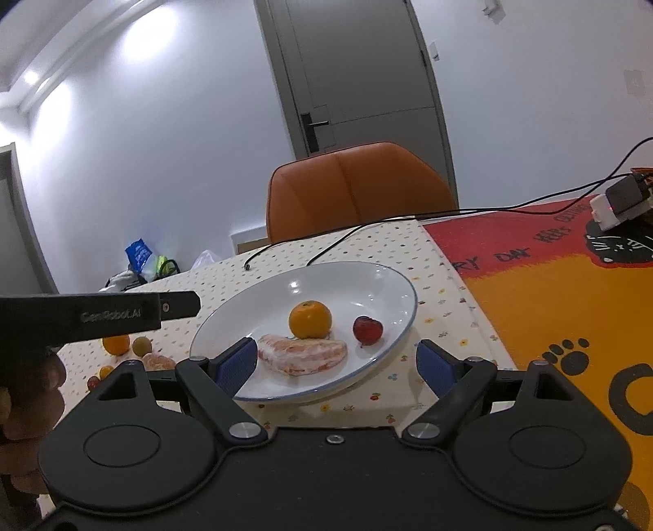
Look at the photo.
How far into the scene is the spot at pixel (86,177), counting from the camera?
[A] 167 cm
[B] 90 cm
A
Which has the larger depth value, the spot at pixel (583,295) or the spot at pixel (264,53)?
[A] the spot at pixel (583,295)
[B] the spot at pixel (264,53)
B
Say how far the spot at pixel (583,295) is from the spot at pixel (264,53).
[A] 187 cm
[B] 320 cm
A
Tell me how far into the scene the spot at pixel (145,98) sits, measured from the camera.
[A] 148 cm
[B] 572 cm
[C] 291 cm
A
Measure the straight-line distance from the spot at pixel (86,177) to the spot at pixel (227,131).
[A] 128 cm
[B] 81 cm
A
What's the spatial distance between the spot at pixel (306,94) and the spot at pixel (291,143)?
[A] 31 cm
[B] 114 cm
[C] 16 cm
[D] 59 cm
A
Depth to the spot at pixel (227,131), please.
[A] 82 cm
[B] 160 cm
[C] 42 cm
B
